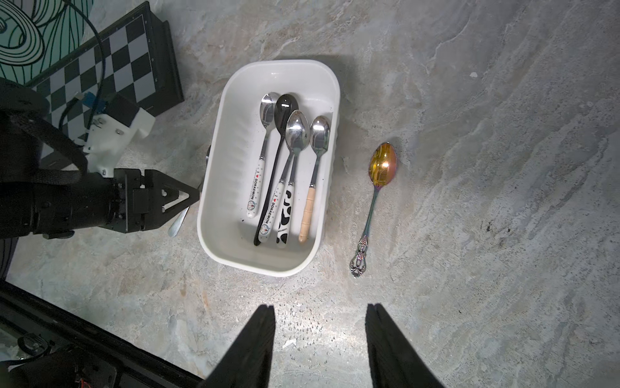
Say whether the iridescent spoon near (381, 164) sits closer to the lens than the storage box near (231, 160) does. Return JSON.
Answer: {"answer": true}
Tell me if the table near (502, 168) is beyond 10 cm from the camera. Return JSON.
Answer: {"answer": true}
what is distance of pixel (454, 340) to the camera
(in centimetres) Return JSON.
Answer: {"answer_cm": 24.4}
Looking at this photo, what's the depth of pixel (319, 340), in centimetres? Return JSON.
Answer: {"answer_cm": 28.0}
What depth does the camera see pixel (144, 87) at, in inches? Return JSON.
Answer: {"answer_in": 14.8}
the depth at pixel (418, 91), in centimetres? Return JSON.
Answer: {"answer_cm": 29.2}
